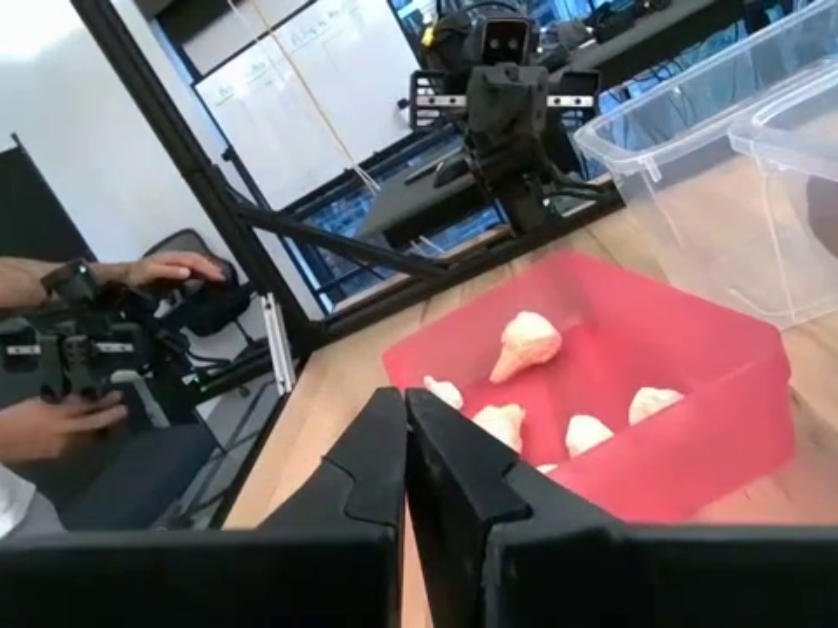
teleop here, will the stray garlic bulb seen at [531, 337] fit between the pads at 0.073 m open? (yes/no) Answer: yes
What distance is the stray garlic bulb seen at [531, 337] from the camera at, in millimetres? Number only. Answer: 462
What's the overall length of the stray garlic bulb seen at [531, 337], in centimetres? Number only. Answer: 7.0
